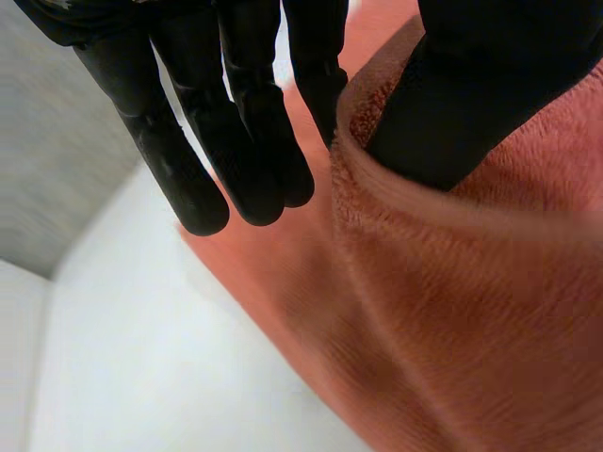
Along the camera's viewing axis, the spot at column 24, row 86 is twenty-one inches out.
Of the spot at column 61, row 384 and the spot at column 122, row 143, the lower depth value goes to the spot at column 61, row 384.
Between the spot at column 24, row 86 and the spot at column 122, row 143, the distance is six inches.
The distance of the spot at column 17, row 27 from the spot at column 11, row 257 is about fourteen inches.
